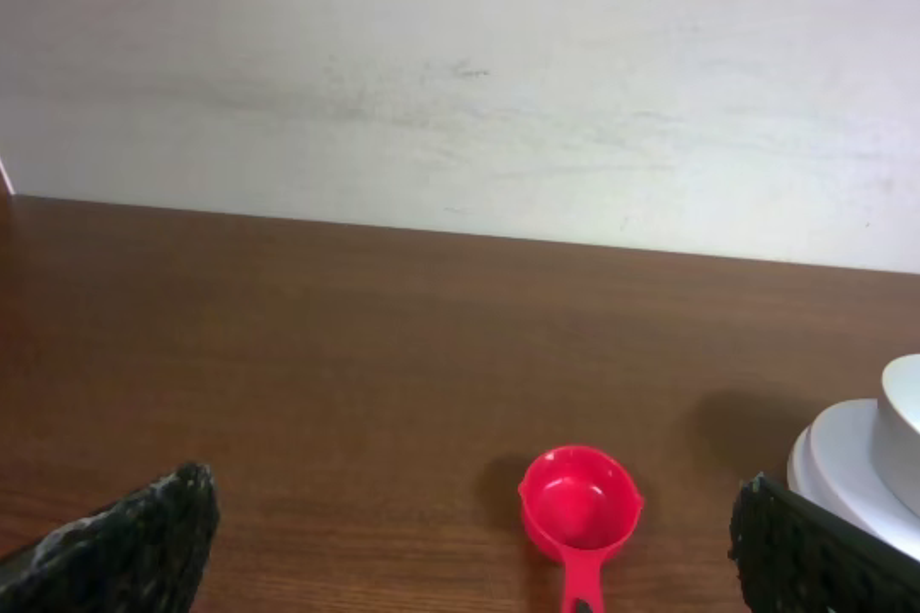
1. Which direction, left or right, aligns the end effector with the red scoop?
A. left
B. right
B
2. Estimate the distance from the camera to the red scoop.
A. 0.14 metres
B. 0.30 metres
B
